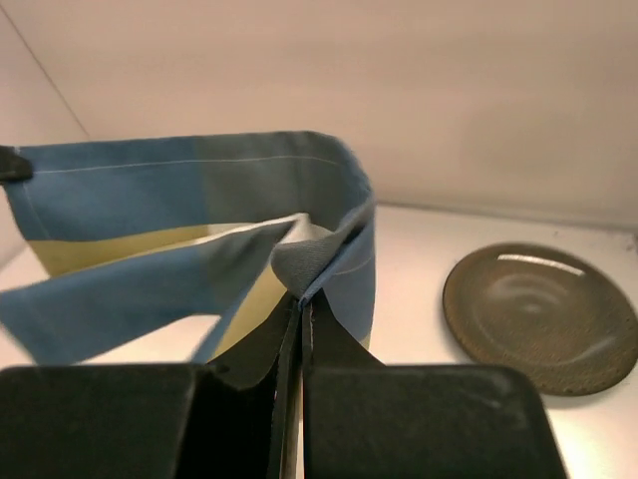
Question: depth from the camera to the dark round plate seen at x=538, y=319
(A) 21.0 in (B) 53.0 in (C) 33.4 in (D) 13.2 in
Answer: (A)

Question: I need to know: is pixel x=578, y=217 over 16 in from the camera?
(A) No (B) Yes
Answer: (B)

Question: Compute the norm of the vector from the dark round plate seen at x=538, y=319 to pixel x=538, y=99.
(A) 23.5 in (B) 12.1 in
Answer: (B)

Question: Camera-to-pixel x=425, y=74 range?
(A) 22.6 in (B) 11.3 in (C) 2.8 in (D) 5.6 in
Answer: (A)

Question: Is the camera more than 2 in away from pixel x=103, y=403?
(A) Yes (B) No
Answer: (B)

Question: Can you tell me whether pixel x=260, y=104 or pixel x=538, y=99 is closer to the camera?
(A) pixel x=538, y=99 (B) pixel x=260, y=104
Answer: (A)

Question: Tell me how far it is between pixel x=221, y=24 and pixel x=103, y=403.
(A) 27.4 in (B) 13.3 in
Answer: (A)

